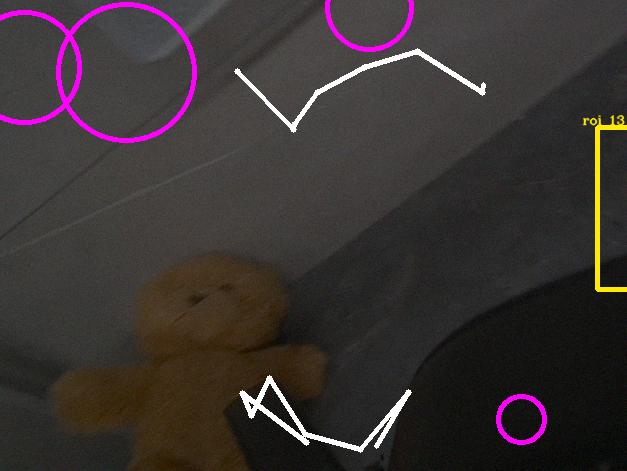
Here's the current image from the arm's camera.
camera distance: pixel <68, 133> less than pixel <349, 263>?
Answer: Yes
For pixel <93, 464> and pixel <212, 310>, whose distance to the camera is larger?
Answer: Pixel <93, 464>
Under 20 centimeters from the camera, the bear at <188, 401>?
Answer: No
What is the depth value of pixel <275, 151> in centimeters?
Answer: ~46.0 centimeters
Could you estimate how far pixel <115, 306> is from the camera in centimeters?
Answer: ~53.3 centimeters
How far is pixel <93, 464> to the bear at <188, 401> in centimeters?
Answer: ~21.5 centimeters
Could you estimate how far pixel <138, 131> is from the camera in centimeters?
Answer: ~42.6 centimeters
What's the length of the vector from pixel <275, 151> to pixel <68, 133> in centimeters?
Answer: ~16.6 centimeters
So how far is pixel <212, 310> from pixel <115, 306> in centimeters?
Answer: ~14.5 centimeters
